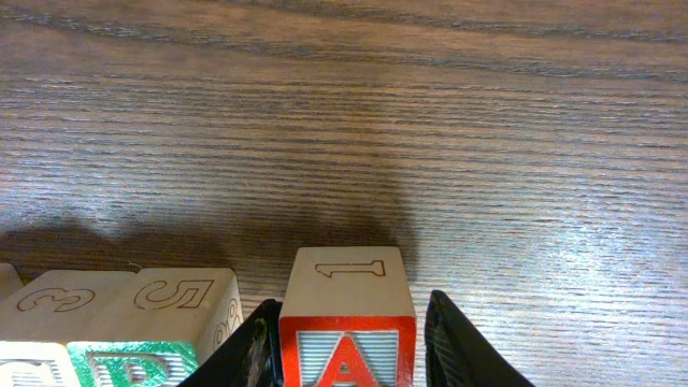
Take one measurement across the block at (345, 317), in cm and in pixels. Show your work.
Real span ≈ 3.0 cm
Edge pixels: (280, 317), (414, 317)
Span in the image = 414 − 280 = 134 px
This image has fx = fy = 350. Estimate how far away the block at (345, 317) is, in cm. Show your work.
Distance = focal length × real span ÷ span in the image = 350 × 3.0 ÷ 134 = 7.8 cm
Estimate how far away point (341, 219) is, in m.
0.10
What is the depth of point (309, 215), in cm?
10.1
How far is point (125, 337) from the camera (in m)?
0.08
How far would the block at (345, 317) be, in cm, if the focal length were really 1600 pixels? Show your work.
Distance = focal length × real span ÷ span in the image = 1600 × 3.0 ÷ 134 = 35.8 cm
